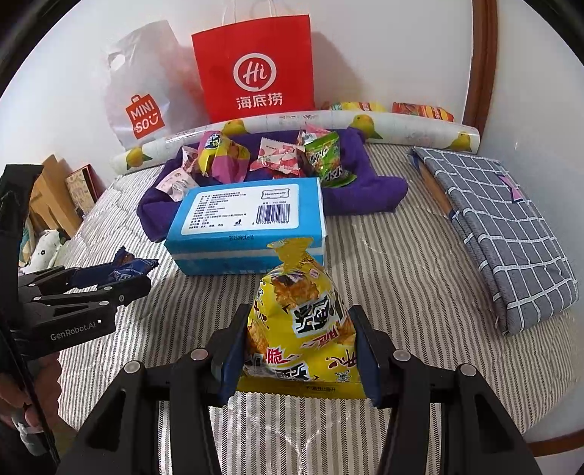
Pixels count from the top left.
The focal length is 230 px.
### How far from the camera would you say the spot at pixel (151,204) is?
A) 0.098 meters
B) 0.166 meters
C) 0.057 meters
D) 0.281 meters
D

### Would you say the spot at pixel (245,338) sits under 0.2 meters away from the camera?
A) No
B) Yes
B

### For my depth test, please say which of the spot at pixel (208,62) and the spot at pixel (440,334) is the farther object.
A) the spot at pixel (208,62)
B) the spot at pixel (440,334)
A

